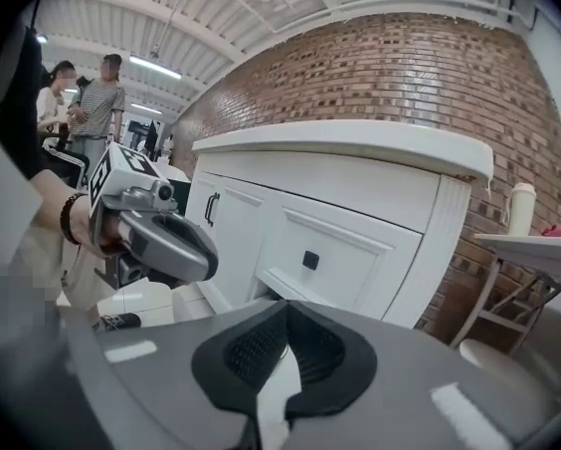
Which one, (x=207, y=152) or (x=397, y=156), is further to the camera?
(x=207, y=152)

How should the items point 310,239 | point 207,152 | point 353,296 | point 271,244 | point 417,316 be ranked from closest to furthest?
1. point 417,316
2. point 353,296
3. point 310,239
4. point 271,244
5. point 207,152

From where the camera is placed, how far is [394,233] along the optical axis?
7.00 inches

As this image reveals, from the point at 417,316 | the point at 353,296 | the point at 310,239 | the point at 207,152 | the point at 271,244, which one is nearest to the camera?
the point at 417,316

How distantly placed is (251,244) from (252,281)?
0.097 meters

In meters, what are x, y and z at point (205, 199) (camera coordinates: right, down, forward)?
(-0.312, -0.106, 0.592)

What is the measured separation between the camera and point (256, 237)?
0.368 m

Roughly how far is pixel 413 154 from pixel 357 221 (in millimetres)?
123

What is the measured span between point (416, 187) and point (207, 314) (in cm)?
82.0

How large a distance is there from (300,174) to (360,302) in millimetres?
256

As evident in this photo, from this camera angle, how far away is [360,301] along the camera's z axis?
0.660 ft

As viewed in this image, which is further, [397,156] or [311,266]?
[311,266]

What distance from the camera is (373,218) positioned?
0.199 meters

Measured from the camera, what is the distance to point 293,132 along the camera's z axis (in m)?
0.262

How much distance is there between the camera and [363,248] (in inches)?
8.23

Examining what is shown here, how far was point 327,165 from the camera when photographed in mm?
254

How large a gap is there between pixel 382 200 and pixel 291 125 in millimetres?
217

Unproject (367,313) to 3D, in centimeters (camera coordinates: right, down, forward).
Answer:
(13.4, 13.7, 19.0)

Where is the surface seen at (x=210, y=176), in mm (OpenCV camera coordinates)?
(-288, -198, 577)

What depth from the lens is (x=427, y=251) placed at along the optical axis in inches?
5.70

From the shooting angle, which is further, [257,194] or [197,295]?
[197,295]

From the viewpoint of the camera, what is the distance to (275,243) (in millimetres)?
327

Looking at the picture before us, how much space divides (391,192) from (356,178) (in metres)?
0.059
